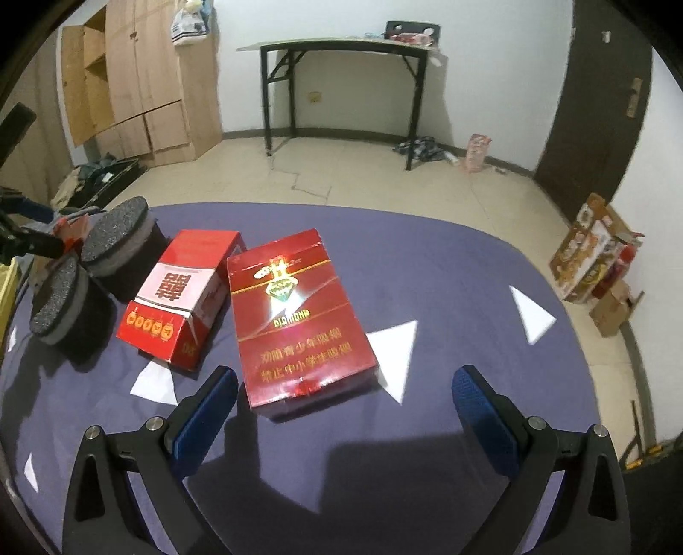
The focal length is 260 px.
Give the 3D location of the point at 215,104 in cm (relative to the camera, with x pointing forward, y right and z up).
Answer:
(154.3, -96.9, 139.9)

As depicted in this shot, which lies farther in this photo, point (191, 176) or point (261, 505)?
point (191, 176)

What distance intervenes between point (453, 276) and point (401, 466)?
0.439 ft

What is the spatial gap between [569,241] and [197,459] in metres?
1.379

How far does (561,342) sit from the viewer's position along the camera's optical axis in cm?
14.0

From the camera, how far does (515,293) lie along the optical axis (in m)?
0.171

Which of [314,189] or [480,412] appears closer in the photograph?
[480,412]

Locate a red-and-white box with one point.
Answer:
[179,294]

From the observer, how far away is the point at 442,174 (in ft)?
4.816

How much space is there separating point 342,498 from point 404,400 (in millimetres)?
60

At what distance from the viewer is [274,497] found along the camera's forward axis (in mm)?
94

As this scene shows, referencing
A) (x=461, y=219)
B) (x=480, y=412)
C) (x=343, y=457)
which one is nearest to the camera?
(x=480, y=412)

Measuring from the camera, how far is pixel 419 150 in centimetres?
154.9

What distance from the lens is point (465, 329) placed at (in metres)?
0.156

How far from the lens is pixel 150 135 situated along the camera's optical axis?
1.394 metres

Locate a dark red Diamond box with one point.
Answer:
[298, 320]

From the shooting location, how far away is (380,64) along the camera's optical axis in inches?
50.19

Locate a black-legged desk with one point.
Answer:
(341,45)

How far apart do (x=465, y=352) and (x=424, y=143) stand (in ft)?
5.891

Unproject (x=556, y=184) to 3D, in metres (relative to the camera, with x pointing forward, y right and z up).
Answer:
(1.320, 1.509, 0.715)
